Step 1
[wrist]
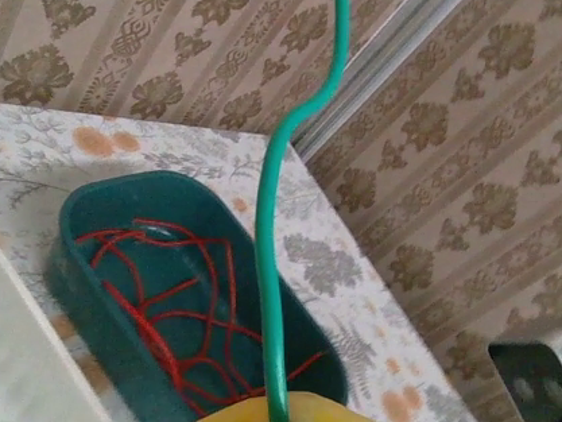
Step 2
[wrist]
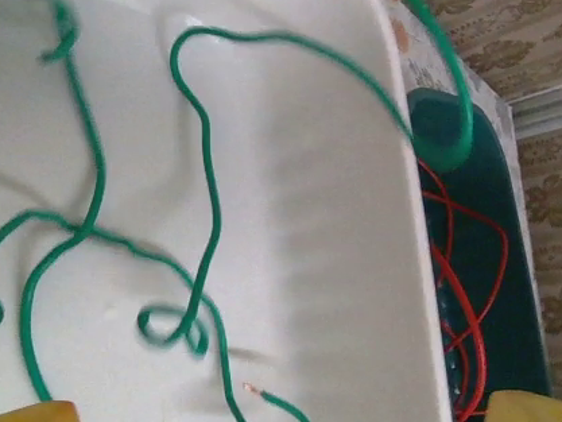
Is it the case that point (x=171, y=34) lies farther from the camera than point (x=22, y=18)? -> Yes
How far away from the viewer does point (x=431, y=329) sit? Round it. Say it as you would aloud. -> Eighteen centimetres
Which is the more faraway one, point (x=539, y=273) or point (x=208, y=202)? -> Point (x=539, y=273)
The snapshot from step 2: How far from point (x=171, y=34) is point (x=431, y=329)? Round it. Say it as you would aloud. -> Fifteen centimetres
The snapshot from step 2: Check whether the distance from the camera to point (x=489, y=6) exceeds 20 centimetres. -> Yes
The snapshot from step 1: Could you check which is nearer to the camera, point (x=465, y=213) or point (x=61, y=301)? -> Point (x=61, y=301)
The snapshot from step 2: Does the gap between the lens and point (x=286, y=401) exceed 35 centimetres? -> No
